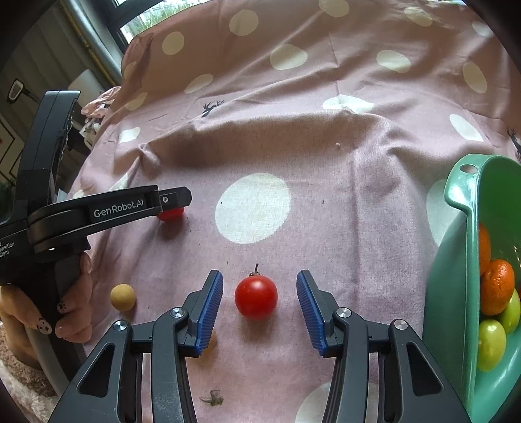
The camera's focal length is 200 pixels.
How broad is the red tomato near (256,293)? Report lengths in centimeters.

approximately 2.8 cm

